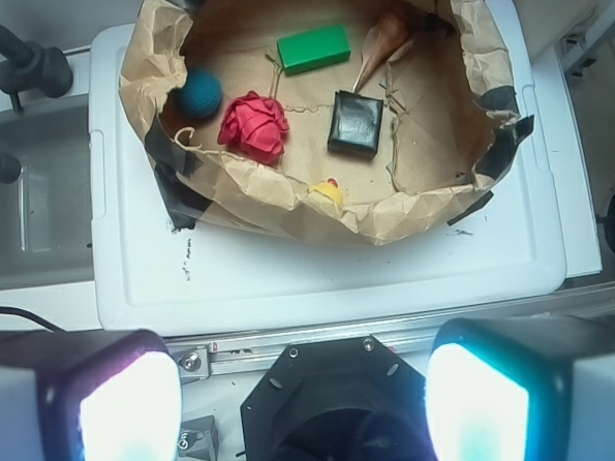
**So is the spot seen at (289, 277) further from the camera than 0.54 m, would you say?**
Nope.

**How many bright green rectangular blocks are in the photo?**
Just one

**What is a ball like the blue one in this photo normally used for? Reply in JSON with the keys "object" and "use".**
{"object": "blue ball", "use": "playing games, such as throwing, hitting or bouncing"}

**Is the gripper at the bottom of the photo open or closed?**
The gripper is open, with a wide gap between its two glowing fingers.

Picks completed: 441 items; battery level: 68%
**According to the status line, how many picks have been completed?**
The status line says 441 items have been picked.

